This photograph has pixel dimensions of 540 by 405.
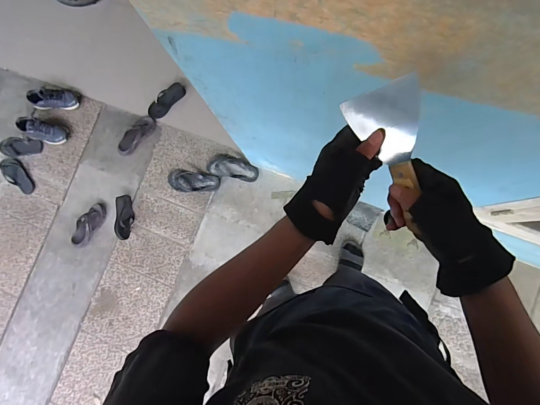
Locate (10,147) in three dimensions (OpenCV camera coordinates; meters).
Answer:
(-1.593, -0.341, 1.839)

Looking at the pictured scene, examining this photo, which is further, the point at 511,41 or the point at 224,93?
the point at 224,93

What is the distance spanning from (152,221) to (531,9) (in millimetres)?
1699

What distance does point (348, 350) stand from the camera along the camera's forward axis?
12.61 inches

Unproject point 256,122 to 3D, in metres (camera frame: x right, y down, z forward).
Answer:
(-0.040, -0.240, 0.899)

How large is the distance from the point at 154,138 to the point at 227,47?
1.327 metres

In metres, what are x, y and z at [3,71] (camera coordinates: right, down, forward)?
(-1.700, -0.831, 1.907)

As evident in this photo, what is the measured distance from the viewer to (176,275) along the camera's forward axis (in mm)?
1625

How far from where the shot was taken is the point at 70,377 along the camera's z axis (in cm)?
164.9

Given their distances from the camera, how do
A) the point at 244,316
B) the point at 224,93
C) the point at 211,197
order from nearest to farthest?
the point at 244,316 → the point at 224,93 → the point at 211,197

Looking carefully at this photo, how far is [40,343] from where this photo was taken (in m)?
1.684

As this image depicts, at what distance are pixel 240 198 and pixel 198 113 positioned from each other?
53.1cm

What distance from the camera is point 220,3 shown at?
41.3 centimetres

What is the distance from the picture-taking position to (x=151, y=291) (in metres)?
1.635

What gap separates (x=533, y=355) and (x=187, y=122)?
5.501ft

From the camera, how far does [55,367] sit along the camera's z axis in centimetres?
166.9

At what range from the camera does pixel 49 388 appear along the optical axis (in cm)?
164.8

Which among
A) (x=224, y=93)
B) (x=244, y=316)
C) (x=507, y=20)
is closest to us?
(x=507, y=20)

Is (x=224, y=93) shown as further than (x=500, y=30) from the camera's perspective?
Yes

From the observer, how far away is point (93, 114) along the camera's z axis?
1817mm

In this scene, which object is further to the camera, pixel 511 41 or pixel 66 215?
pixel 66 215

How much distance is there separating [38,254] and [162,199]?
818 millimetres

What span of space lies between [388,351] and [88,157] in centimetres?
195.9
